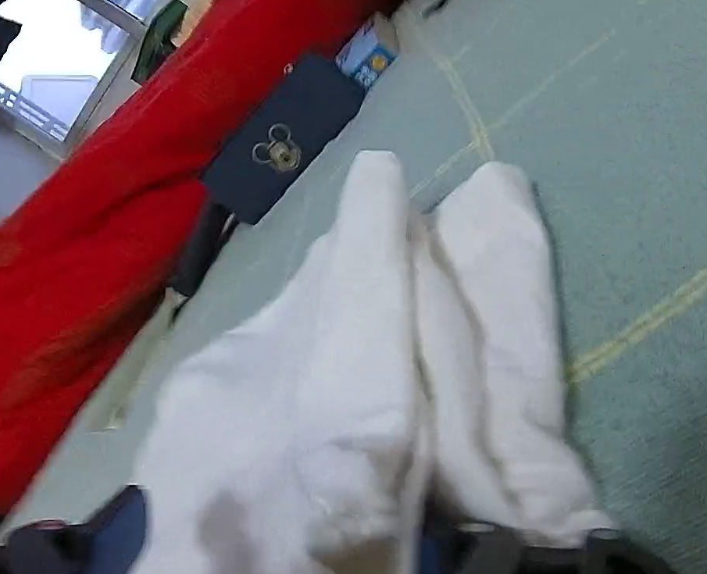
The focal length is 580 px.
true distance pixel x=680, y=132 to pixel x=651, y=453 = 10.0 centimetres
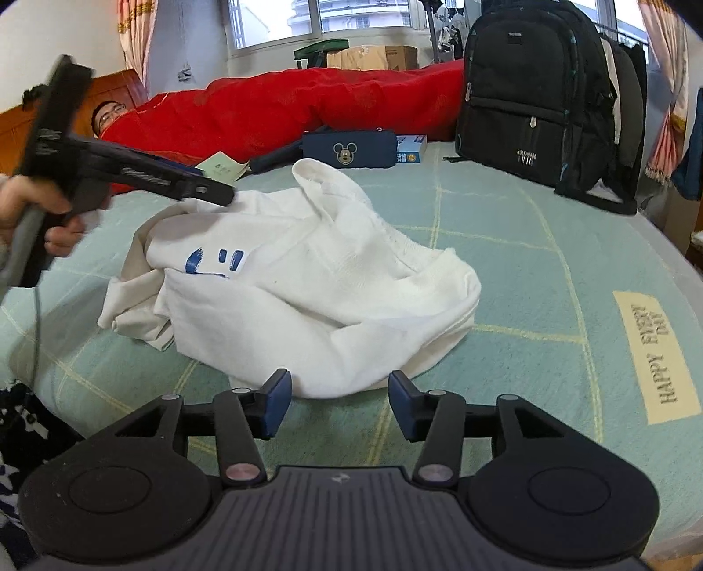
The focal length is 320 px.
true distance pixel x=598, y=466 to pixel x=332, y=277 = 15.2 centimetres
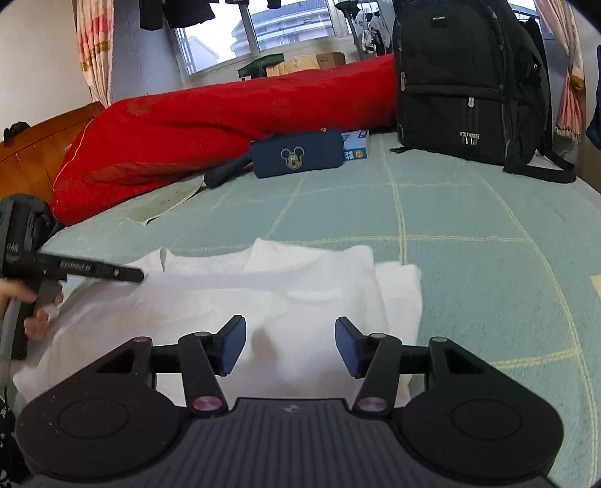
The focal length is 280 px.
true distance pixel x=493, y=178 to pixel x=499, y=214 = 13.2 centimetres
